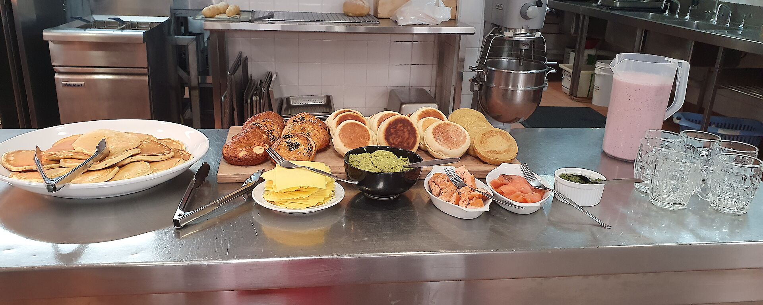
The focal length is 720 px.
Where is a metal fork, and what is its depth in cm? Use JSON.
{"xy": [559, 195], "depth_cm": 140.1}
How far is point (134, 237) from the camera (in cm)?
126.5
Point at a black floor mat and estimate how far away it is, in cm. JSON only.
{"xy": [564, 117], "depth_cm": 487.8}
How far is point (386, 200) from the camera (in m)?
1.442
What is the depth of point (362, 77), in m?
3.661
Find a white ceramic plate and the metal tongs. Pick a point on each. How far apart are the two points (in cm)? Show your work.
White ceramic plate: pixel (296, 211), depth ≈ 133.5 cm
Metal tongs: pixel (212, 205), depth ≈ 134.8 cm
Gap across the image ≈ 15.9 cm
Depth gap = 134.8 - 133.5 = 1.3 cm
Total distance = √(gap across the image² + depth gap²) = √(15.9² + 1.3²) = 16.0 cm
